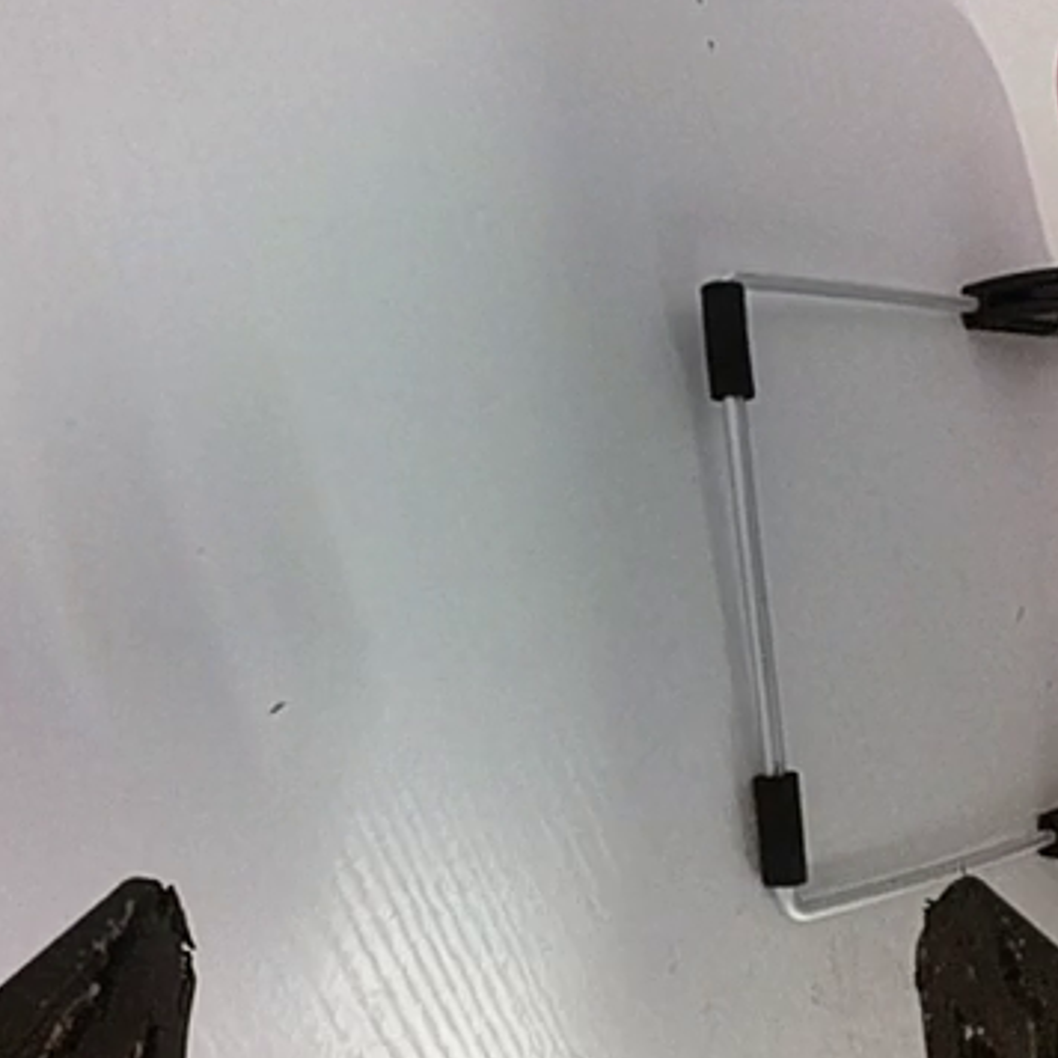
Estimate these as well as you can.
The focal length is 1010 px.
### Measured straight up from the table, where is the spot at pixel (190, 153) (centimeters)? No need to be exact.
0 cm

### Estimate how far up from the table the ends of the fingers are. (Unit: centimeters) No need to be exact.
10 cm

